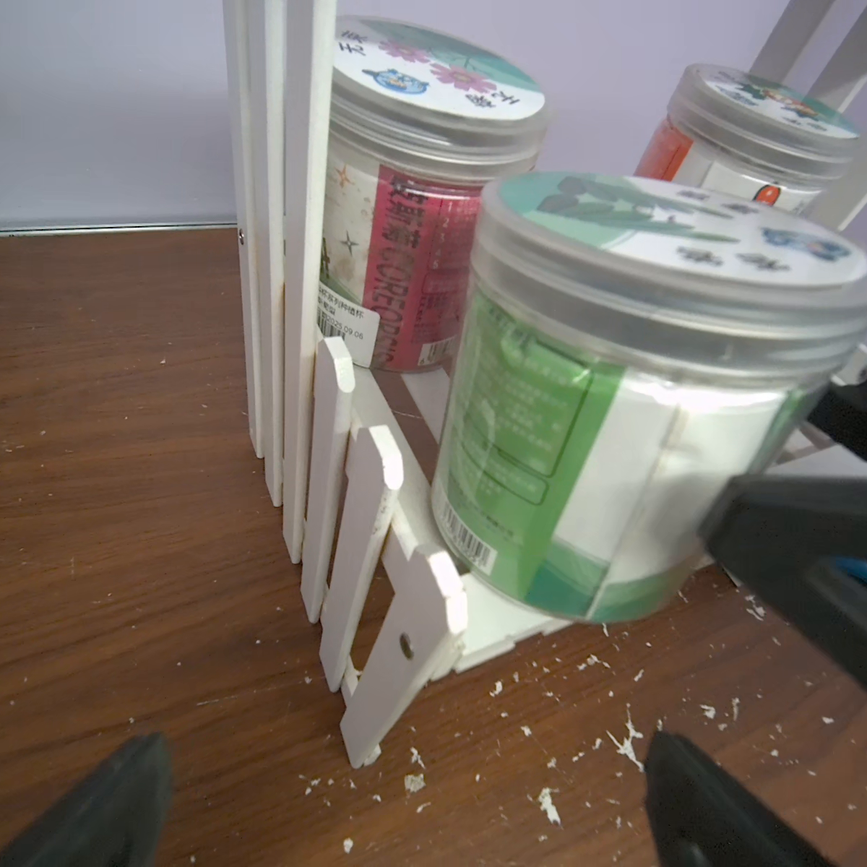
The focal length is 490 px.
Input: Please state the horizontal and vertical adjustment that aligns the gripper's axis with the jar at x=634, y=391.
Output: 0.044 metres to the right and 0.060 metres up to line up with the jar at x=634, y=391.
